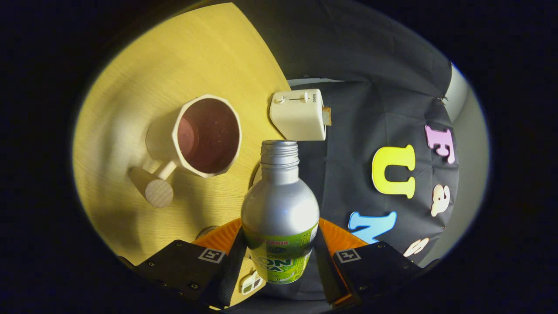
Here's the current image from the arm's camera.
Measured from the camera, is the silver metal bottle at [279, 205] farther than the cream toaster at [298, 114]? No
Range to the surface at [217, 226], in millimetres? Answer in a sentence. From the viewpoint of this photo, the surface at [217, 226] is 248 mm away.
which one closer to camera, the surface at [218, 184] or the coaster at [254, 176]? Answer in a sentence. Comparing the surface at [218, 184] and the coaster at [254, 176], the smaller distance from the camera belongs to the surface at [218, 184].
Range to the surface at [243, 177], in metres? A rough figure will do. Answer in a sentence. The depth of the surface at [243, 177] is 0.35 m.
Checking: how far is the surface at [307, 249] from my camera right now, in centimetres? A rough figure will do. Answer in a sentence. In this image, the depth of the surface at [307, 249] is roughly 10 cm.
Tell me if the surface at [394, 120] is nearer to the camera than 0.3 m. No
